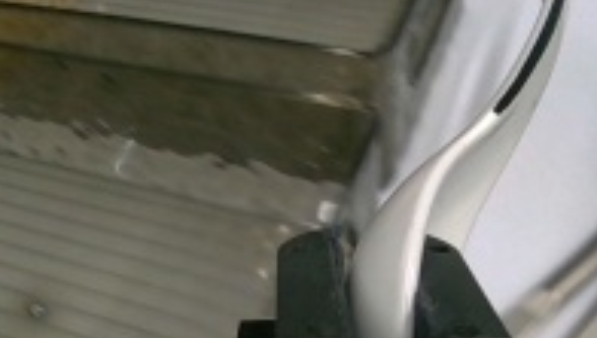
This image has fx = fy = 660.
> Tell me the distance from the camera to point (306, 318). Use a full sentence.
Seen from the camera, point (306, 318) lies at a depth of 3.2 inches.
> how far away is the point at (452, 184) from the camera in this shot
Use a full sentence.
The distance from the camera to the point at (452, 184) is 4.7 inches.
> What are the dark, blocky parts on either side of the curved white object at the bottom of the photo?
They are the fingers of the gripper.
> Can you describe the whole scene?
A dark gripper holds a curved, glossy white object with a black strip along part of it. To the left is a grayish-brown, basin-like area with a ribbed surface and shiny reflections. A pale surface fills much of the right side.
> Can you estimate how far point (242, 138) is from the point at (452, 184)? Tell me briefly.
Straight-line distance, the point at (452, 184) to point (242, 138): 6.0 inches.
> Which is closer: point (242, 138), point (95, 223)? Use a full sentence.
Between point (242, 138) and point (95, 223), the lens is nearest to point (242, 138).
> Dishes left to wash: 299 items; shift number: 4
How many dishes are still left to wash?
299 items
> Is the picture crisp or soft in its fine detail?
Soft and somewhat blurry
